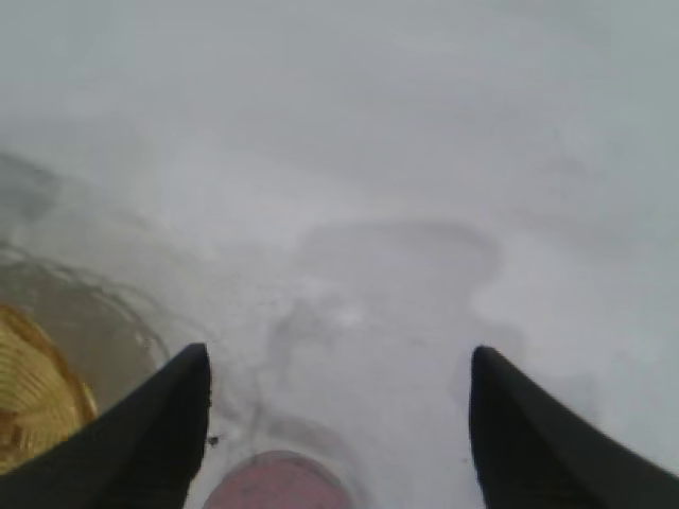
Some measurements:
[INFO] proximity winner the surface at (501, 395) vs the surface at (104, 215): surface at (501, 395)
[INFO] distance from camera to the surface at (387, 167) (millimeters): 230
[INFO] depth order the surface at (310, 415) vs the surface at (131, 37) - farther: surface at (131, 37)
[INFO] estimated depth of the surface at (360, 445) (millimeters): 216
